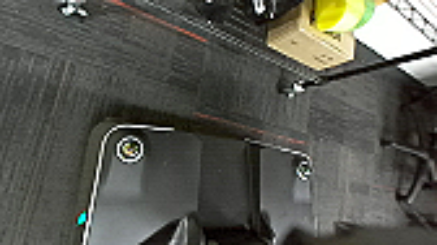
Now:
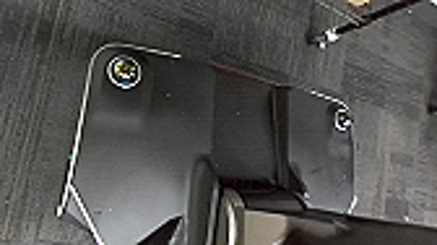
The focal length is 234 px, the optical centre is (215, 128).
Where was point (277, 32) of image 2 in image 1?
[252, 84]
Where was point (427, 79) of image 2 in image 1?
[380, 116]
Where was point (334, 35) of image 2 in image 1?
[300, 87]
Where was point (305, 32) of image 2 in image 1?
[276, 82]
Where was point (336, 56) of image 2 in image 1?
[303, 101]
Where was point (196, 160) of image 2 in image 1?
[185, 217]
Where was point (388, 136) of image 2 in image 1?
[348, 169]
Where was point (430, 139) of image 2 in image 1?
[383, 168]
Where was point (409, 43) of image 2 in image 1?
[364, 87]
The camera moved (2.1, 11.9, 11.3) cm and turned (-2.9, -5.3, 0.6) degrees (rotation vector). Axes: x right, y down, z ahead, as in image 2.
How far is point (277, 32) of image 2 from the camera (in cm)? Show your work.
Same point in image 1: (252, 84)
Lens distortion: small
Corrected for the turn = (252, 84) rotated by (2.9, 5.3, -0.6) degrees = (275, 70)
Disparity in y = 70 − 32 = 38 px
Pixels from centre = 70 − 128 = -58 px
Depth = (focal length × move down − pixels from centre × move ahead) ÷ disparity = (234 × 11.9 − (-58) × 11.3) ÷ 38 = (2784.6 − (-655.4)) ÷ 38 = 3440 ÷ 38 = 90.5 cm
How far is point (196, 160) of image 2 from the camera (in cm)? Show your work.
Same point in image 1: (185, 217)
Lens distortion: small
Corrected for the turn = (185, 217) rotated by (2.9, 5.3, -0.6) degrees = (208, 203)
Disparity in y = 203 − 160 = 43 px
Pixels from centre = 203 − 128 = 75 px
Depth = (focal length × move down − pixels from centre × move ahead) ÷ disparity = (234 × 11.9 − 75 × 11.3) ÷ 43 = (2784.6 − 847.5) ÷ 43 = 1937.1 ÷ 43 = 45.0 cm
